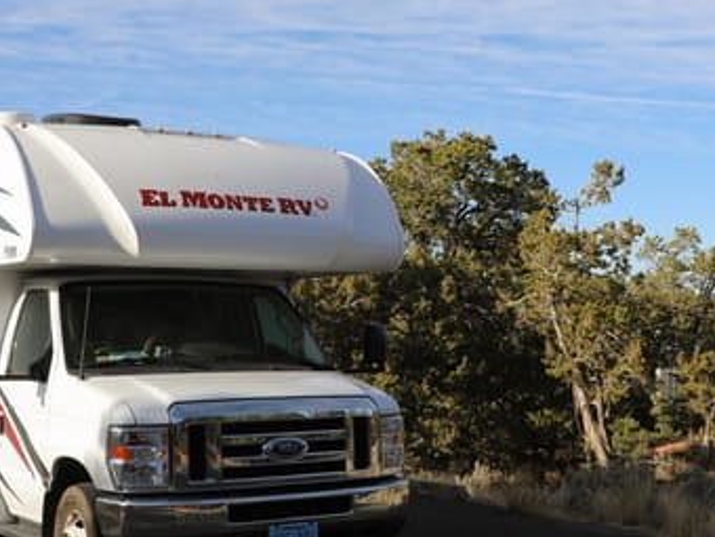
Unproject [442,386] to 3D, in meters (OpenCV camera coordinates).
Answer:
(1.70, 2.35, 27.57)

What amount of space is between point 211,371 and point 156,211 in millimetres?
1185

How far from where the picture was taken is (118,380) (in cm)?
951

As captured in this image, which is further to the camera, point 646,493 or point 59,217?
point 646,493

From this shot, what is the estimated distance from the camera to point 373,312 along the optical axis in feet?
88.9

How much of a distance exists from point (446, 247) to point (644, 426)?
9185mm

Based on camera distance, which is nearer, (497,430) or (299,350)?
(299,350)

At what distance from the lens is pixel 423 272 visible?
27709mm

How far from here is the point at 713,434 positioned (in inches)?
852

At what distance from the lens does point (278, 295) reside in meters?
10.9

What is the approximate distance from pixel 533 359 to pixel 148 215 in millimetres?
18571

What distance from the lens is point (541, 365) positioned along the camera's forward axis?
2768cm

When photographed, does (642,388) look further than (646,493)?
Yes

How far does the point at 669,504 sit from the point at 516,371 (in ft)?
48.6

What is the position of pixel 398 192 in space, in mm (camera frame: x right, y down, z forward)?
(1005, -1811, 33481)

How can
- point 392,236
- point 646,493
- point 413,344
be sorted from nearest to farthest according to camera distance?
point 392,236, point 646,493, point 413,344

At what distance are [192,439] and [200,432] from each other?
7 cm

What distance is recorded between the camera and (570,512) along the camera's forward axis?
1451 cm

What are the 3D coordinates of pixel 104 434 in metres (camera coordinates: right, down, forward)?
(-1.59, 1.05, 8.93)

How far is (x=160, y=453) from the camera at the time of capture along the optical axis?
347 inches

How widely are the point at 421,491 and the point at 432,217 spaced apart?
1701cm

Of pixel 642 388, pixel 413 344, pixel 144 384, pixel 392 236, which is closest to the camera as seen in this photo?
pixel 144 384

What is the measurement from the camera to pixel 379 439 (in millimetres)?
9494
